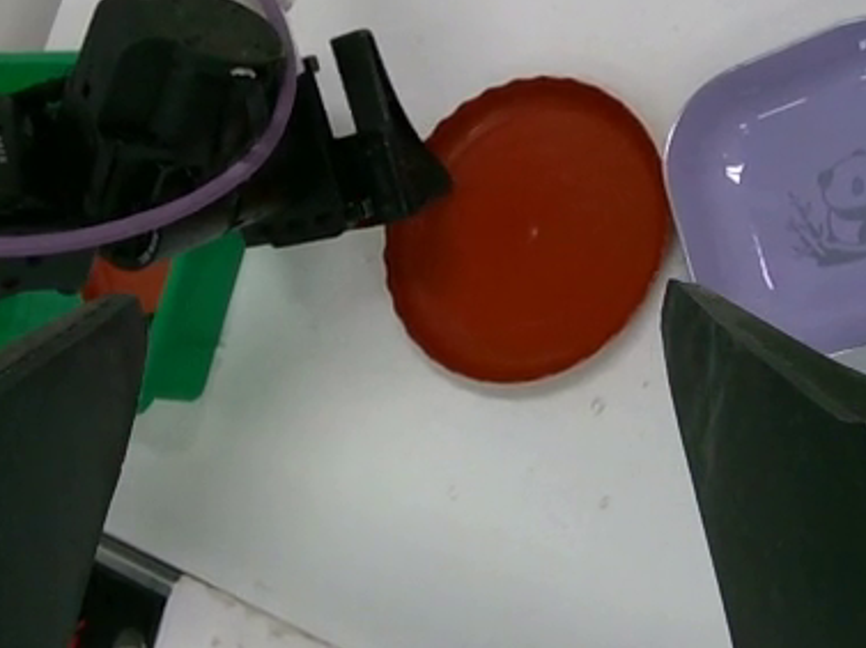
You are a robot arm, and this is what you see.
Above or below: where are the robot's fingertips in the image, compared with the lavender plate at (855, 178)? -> below
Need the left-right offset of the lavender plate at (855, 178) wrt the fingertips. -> right by 20.0 centimeters
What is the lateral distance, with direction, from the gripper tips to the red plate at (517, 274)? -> right by 5.2 centimeters
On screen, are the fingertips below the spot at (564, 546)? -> no
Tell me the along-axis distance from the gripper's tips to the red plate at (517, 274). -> about 20.3 centimeters
